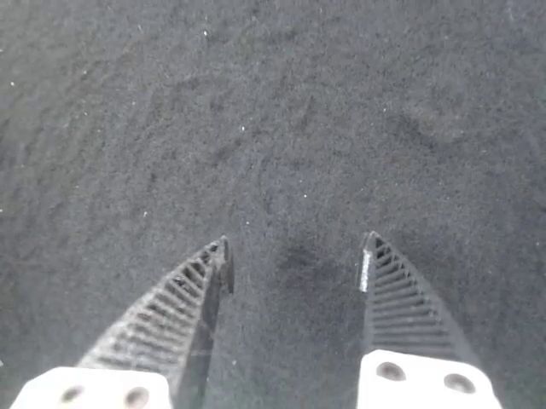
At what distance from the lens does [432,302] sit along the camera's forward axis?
0.10 meters

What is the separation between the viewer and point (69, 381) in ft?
0.24

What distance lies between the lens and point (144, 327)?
0.09 meters

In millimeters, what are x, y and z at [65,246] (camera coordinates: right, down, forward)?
(-82, 19, 157)

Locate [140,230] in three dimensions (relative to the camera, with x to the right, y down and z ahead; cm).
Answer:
(-5.2, 1.3, 15.7)

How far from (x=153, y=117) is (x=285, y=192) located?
0.213ft

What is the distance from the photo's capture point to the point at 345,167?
15.6 centimetres

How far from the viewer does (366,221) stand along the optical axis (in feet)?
0.50

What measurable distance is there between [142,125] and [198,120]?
0.02 meters

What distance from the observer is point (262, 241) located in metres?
0.15

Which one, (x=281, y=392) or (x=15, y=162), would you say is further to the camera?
(x=15, y=162)

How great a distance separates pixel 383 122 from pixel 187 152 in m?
0.08

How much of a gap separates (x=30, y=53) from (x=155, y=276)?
0.375 ft

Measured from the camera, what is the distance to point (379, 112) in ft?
0.52

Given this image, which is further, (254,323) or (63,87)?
(63,87)

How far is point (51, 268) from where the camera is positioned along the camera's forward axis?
15.6 centimetres

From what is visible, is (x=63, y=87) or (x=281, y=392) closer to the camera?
(x=281, y=392)

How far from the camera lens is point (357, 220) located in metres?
0.15

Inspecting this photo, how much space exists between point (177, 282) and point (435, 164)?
110mm

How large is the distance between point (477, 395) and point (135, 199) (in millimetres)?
133

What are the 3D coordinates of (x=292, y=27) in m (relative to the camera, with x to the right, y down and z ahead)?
(0.010, -0.074, 0.168)
